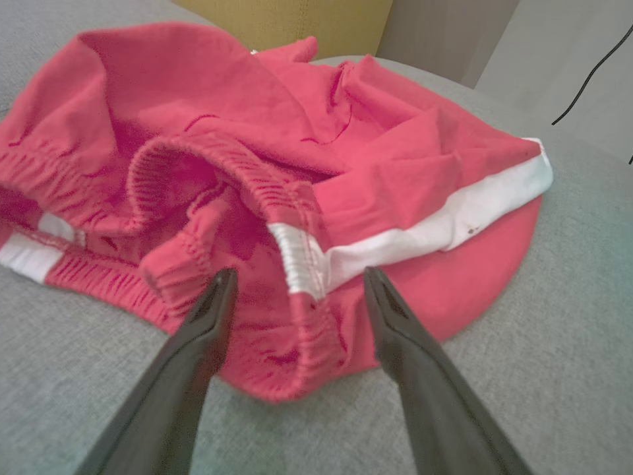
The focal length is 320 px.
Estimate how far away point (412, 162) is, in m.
0.139
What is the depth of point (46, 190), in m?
0.106
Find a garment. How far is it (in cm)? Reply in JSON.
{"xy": [372, 193], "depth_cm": 12.6}
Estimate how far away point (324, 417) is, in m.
0.105
